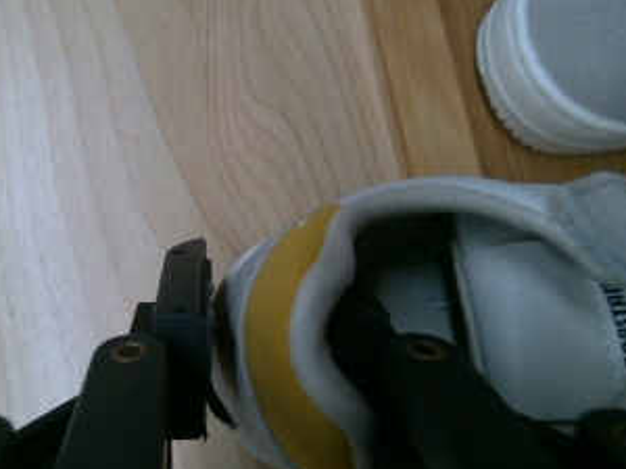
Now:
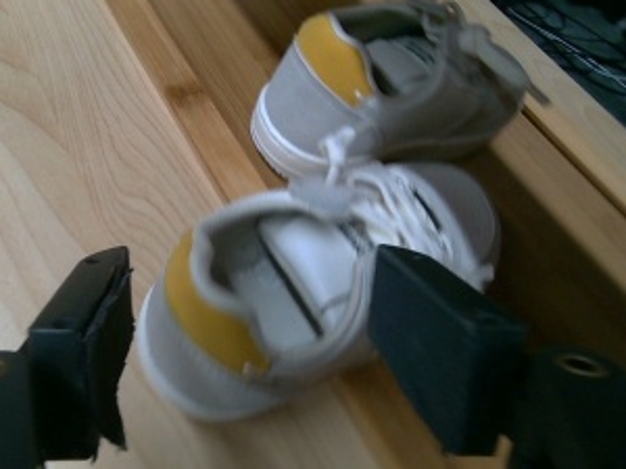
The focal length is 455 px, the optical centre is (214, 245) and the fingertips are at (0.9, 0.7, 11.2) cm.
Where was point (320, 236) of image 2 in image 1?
[558, 287]
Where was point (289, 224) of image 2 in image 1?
[507, 244]
